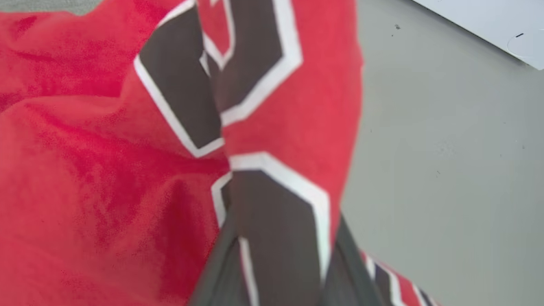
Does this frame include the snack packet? Nope.
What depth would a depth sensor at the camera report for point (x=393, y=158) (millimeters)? Around 621 millimetres.
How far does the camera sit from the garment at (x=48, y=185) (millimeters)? Around 133 millimetres.
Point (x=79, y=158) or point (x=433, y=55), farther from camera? Point (x=433, y=55).
